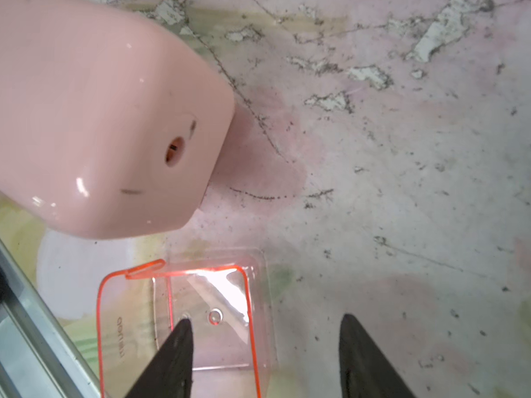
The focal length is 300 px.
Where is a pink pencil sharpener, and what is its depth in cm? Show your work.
Position in the image: (81, 107)
Endpoints: (42, 218), (120, 9)
Size in the image = √((120 - 42)² + (218 - 9)²) = 223 px
Real size ≈ 5.0 cm
Depth = focal length × real size / size in the image = 300 × 5.0 / 223 = 6.7 cm
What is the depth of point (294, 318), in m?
0.13
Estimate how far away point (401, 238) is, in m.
0.12
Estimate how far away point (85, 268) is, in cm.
15.7
